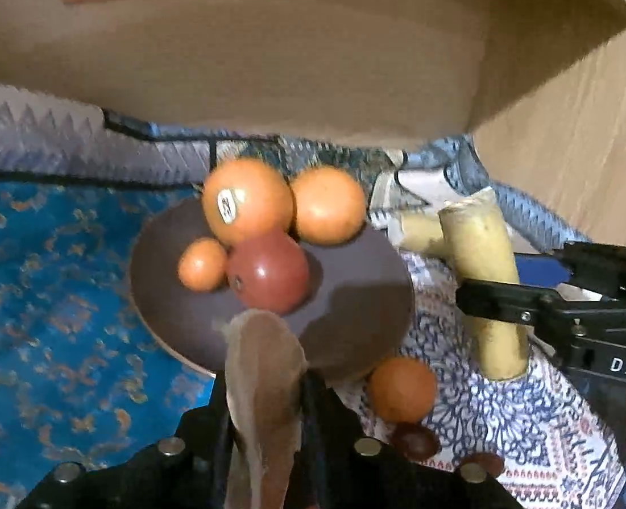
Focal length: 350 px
the spot at x=417, y=208 depth (from camera): 38.8 centimeters.
the spot at x=332, y=393/the spot at x=370, y=64 farther from lens: The spot at x=370, y=64.
the spot at x=48, y=104 depth (from camera): 15.9 centimeters.
depth order the spot at x=370, y=27 vs the spot at x=214, y=468 - farther: The spot at x=370, y=27.
